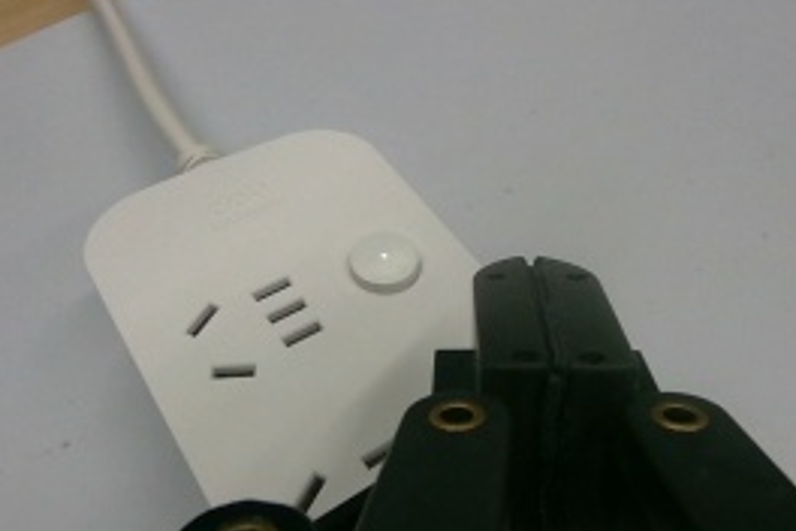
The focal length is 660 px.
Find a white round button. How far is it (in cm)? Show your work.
Location: (384, 260)
Endpoints: (351, 262), (420, 262)
Apparent size = 420 - 351 = 69 px
Physical size ≈ 1.4 cm
Distance from the camera = focal length × physical size / apparent size = 660 × 1.4 / 69 = 13.4 cm
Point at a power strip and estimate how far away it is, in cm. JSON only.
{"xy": [284, 273], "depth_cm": 13.4}
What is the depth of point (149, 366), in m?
0.119
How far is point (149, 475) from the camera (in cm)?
14.1
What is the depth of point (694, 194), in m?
0.201
